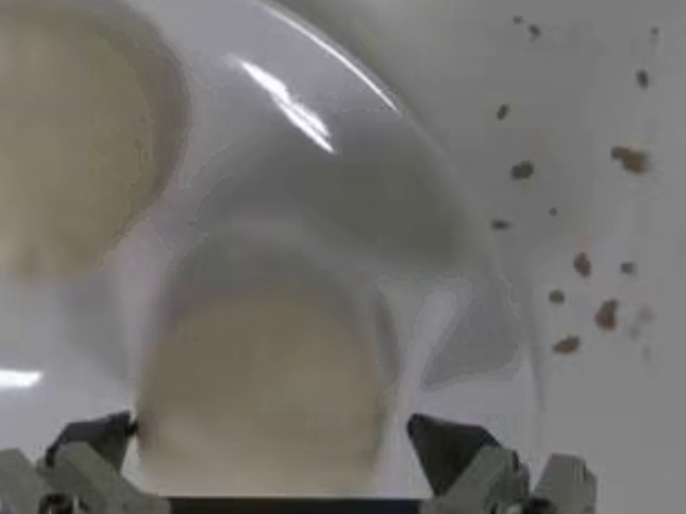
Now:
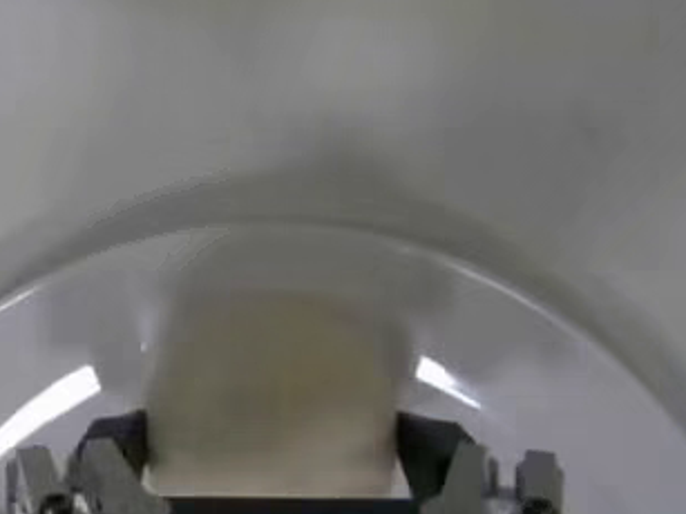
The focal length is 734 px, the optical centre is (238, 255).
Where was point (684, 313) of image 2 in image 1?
[476, 71]
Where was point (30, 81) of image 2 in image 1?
out of view
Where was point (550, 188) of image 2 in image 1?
out of view
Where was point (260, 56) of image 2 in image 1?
out of view
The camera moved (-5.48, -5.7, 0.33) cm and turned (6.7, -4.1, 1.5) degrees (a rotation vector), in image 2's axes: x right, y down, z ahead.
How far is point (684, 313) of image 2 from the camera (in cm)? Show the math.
Same point in image 1: (476, 71)
Lens distortion: small
Without the rotation = (476, 71) rotated by (-6.7, 4.1, -1.5) degrees = (525, 150)
Disparity in y = 150 - 313 = -163 px
Pixels from centre = 150 - 255 = -105 px
Depth = (focal length * move down - pixels from centre * move ahead) / disparity = (734 * (-5.7) - (-105) * 0.33) / (-163) = (-4183.8 - (-34.65)) / (-163) = -4149.15 / (-163) = 25.5 cm
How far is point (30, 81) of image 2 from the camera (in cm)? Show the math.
Same point in image 1: out of view, so can't triangulate
Depth by eye ~ 25.5 cm
